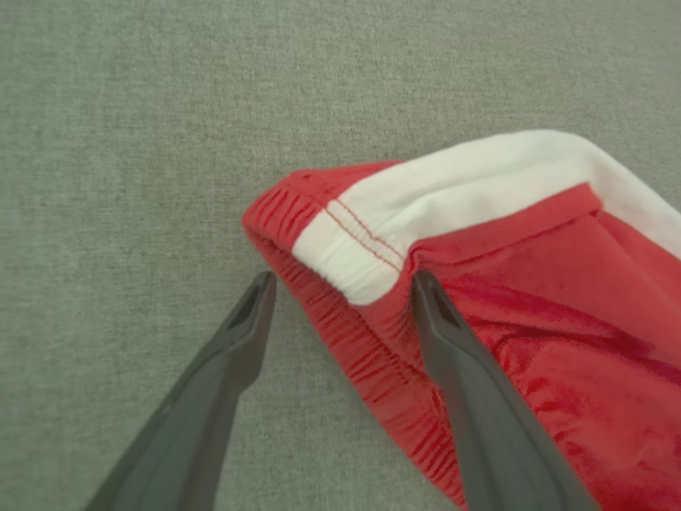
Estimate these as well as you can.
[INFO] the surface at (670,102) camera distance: 15 centimetres
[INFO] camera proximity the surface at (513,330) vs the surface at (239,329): the surface at (239,329)
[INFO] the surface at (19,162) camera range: 9 centimetres
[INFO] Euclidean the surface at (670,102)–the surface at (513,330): 14 centimetres
